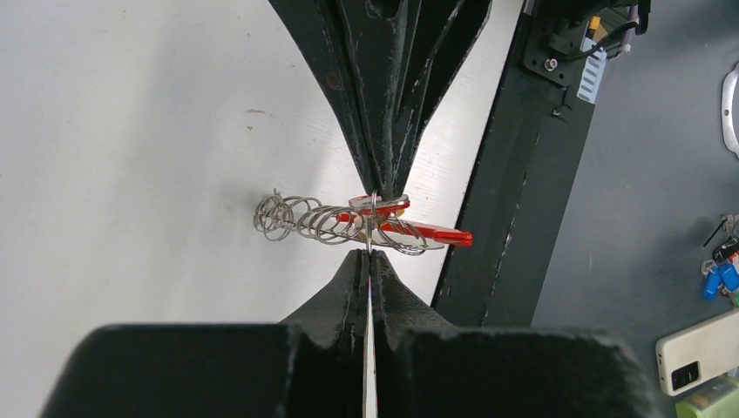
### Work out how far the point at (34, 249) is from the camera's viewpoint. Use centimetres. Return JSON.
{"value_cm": 31.4}

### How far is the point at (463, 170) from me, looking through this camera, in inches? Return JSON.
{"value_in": 16.5}

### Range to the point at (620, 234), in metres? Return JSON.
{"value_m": 0.487}

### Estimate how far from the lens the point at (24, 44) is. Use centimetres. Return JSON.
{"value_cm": 30.5}

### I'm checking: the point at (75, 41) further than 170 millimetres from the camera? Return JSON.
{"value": true}

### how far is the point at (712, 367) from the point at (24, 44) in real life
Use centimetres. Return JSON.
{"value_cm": 87.9}

